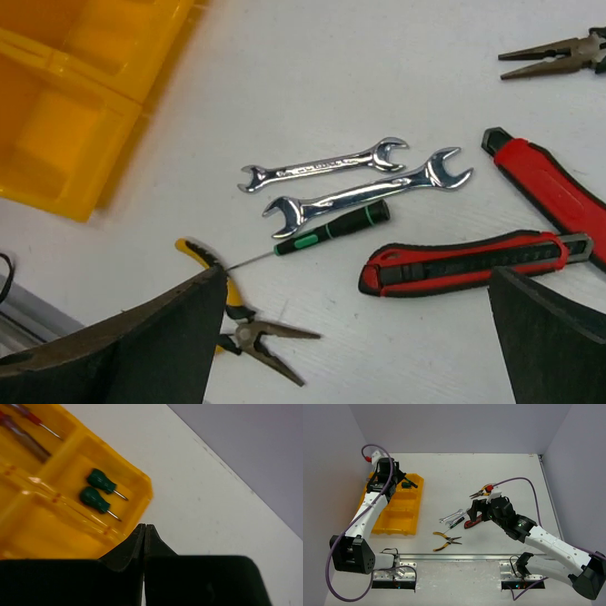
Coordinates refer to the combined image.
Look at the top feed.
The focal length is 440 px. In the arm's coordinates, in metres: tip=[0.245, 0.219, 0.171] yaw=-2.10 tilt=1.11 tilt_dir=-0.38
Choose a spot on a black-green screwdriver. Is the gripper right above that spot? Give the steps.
Black-green screwdriver: pixel (329, 229)
Going straight down, the gripper lands at: (430, 301)
Error right in the picture ≈ -0.072 m
Error up in the picture ≈ 0.055 m
Picture right, in the arm's axes = (cos(yaw), sin(yaw)) = (cos(-2.10), sin(-2.10)) = (-0.505, -0.863)
Picture up, in the arm's axes = (-sin(yaw), cos(yaw)) = (0.863, -0.505)
Move = error right · picture right + error up · picture up = -0.072 · (-0.505, -0.863) + 0.055 · (0.863, -0.505) = (0.084, 0.034) m
Goal = tip + move = (0.245, 0.219) + (0.084, 0.034) = (0.329, 0.253) m
Length of the move = √(0.084² + 0.034²) = 0.091 m
Lined up (within 0.02 m)? 0.091 ≥ 0.02, so no
